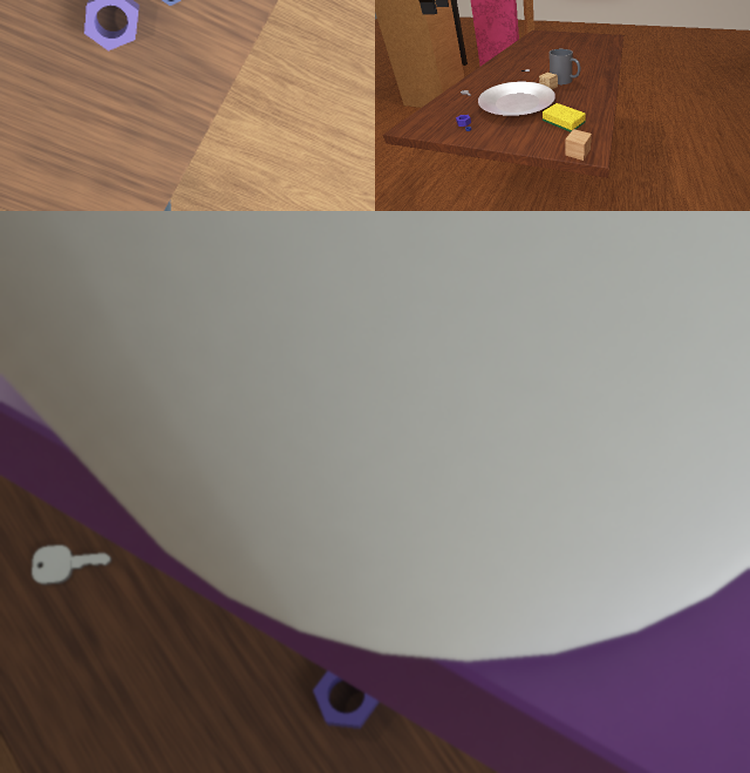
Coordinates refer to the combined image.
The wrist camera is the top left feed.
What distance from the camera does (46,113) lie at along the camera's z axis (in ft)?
1.35

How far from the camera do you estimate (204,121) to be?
0.42 m

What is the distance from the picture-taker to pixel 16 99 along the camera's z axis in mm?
408

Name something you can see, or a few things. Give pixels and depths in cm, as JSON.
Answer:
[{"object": "nut", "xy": [171, 0], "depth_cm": 38.4}]

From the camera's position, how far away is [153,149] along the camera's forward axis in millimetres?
427

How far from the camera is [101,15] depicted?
0.39 metres
